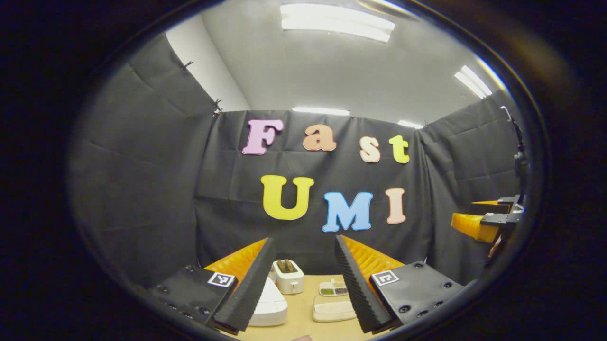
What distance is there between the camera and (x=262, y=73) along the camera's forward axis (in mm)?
2240

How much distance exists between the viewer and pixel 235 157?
110.3 cm

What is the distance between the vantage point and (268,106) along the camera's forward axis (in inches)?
129.86

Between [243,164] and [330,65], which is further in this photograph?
[330,65]

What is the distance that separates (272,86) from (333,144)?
2468 mm

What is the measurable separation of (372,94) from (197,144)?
9.630 feet

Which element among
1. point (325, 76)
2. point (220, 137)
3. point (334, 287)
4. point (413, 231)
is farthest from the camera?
point (325, 76)

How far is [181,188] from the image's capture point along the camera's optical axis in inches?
31.45

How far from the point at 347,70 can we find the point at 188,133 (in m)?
2.493

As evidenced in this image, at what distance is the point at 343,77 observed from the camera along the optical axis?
2.091 metres

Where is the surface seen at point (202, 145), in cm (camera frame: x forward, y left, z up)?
(106.0, 87.1, 27.4)

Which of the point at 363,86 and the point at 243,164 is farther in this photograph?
the point at 363,86

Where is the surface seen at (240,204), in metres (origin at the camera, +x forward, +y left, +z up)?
(0.986, 0.455, -0.250)

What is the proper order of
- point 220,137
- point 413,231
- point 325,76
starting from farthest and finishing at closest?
point 325,76 > point 220,137 > point 413,231

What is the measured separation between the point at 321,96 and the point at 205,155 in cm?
264.0

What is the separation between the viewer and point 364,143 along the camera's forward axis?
1159mm

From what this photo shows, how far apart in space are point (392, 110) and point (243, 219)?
3.407m

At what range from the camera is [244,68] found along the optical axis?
2086 millimetres

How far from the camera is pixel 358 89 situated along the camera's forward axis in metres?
2.298

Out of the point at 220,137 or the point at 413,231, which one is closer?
the point at 413,231

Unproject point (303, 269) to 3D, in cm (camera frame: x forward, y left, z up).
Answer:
(89.3, 0.5, -79.0)

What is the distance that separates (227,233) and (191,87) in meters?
1.335

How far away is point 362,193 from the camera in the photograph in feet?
3.460
